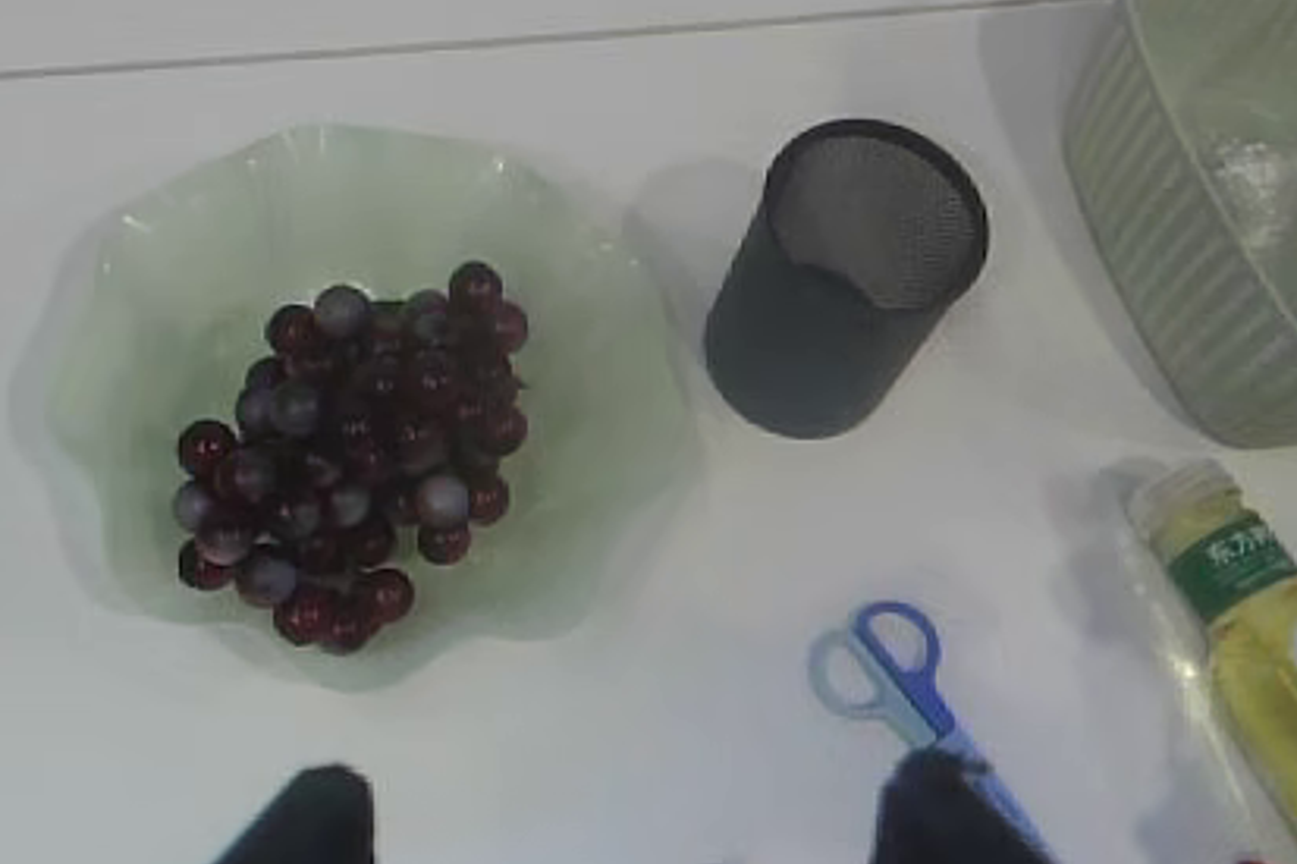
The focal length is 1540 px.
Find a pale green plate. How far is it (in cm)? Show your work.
Pixel: (378, 208)
Endpoints: (88, 476), (665, 313)
Size in the image = sqrt((665 - 88)^2 + (476 - 313)^2) = 600 px
Actual size: about 21.4 cm
Depth = focal length * actual size / size in the image = 1540 * 21.4 / 600 = 54.9 cm
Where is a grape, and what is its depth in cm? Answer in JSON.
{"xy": [208, 438], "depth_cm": 49.1}
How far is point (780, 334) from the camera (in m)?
0.570
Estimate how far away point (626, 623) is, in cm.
58.1
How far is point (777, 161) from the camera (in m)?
0.558
